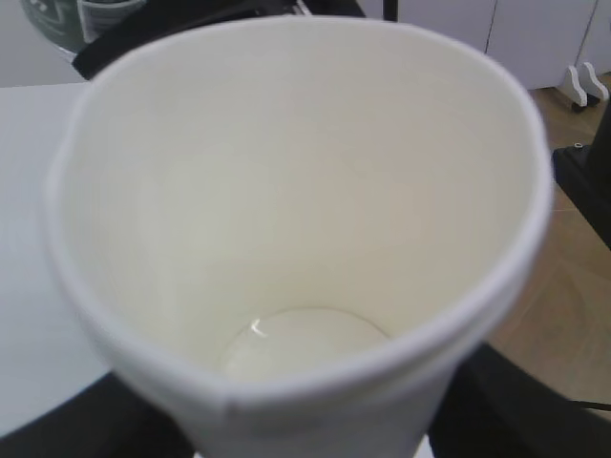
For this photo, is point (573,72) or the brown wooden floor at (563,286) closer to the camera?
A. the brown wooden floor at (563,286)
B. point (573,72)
A
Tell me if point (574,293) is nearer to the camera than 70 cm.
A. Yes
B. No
B
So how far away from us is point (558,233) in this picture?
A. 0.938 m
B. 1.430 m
B
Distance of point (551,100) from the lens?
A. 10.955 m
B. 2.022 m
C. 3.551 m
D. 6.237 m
B
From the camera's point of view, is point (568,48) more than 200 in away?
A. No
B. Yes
A
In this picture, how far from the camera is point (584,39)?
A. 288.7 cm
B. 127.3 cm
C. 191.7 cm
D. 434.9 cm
C
